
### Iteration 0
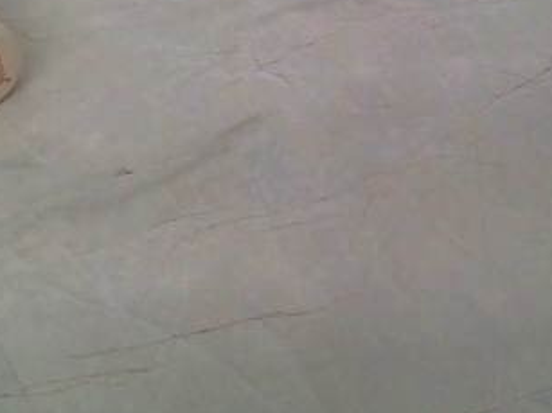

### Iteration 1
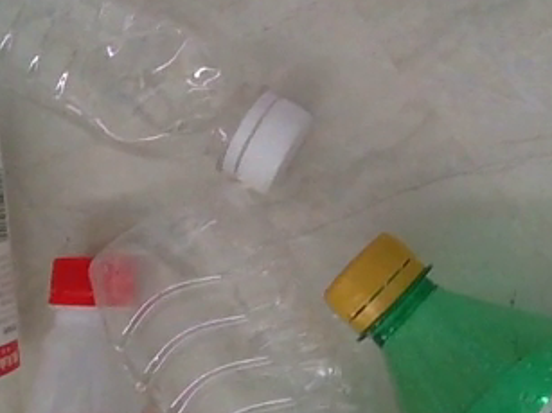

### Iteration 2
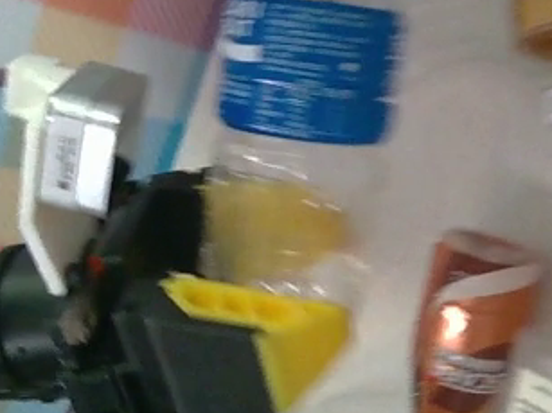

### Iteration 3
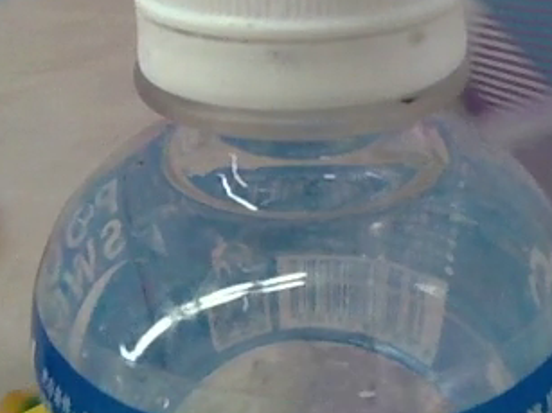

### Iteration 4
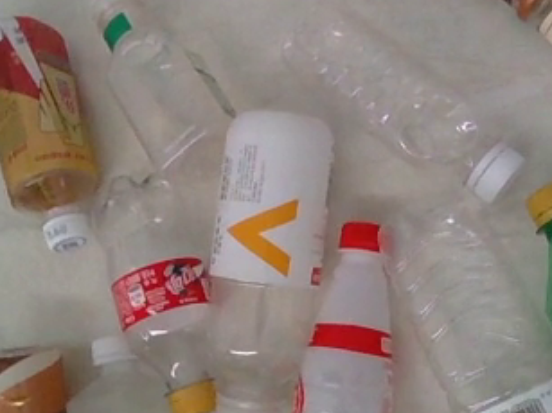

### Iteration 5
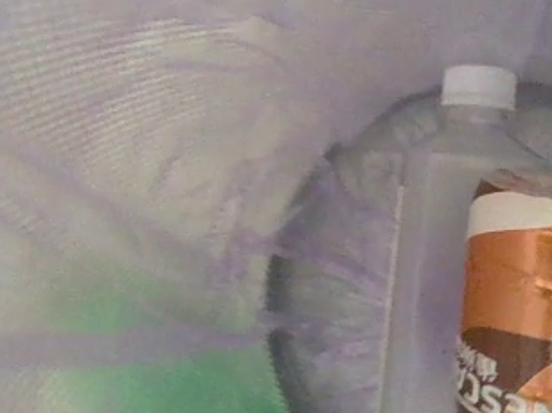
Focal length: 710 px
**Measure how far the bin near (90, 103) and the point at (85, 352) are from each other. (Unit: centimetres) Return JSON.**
{"value_cm": 8.2}

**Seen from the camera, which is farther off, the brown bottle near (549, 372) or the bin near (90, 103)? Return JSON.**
{"value": "brown bottle"}

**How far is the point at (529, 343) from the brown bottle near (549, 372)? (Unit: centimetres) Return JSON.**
{"value_cm": 1.0}

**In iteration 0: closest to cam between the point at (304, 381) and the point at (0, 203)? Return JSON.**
{"value": "point at (304, 381)"}

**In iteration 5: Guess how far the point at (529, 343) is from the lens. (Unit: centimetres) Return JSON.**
{"value_cm": 21.4}

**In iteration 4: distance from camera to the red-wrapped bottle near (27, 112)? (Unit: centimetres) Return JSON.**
{"value_cm": 51.0}

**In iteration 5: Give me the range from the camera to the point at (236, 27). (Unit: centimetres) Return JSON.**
{"value_cm": 20.1}

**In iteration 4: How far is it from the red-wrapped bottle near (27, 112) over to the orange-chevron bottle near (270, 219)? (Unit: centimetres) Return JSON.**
{"value_cm": 22.0}

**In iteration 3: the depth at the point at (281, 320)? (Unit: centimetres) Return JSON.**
{"value_cm": 6.9}

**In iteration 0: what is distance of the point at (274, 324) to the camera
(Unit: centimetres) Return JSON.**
{"value_cm": 17.7}

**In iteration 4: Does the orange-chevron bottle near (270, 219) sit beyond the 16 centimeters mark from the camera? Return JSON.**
{"value": true}

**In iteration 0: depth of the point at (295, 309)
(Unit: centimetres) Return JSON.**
{"value_cm": 17.9}

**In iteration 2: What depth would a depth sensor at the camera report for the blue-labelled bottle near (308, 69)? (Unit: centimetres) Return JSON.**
{"value_cm": 22.3}

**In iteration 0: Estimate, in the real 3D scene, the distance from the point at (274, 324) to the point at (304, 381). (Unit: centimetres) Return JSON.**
{"value_cm": 1.7}

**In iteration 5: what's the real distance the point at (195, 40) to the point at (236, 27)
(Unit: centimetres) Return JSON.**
{"value_cm": 1.3}

